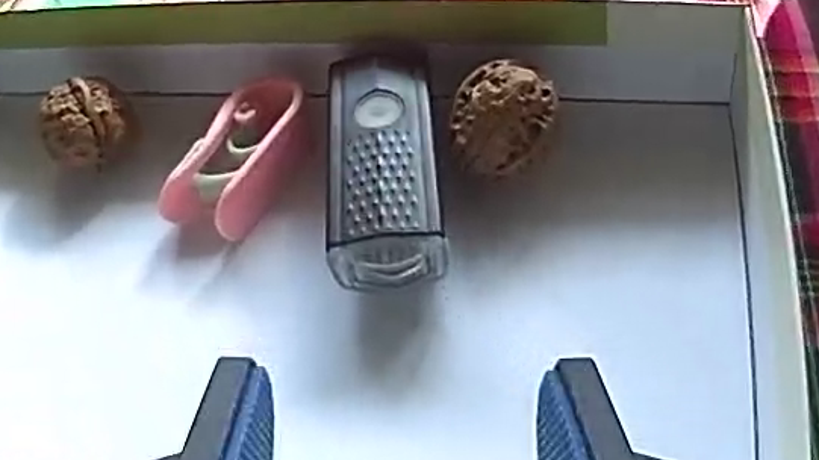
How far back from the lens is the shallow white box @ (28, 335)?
22.7 cm.

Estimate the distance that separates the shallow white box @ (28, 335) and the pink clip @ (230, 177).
6.8 cm.

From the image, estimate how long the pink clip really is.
4.6 cm.

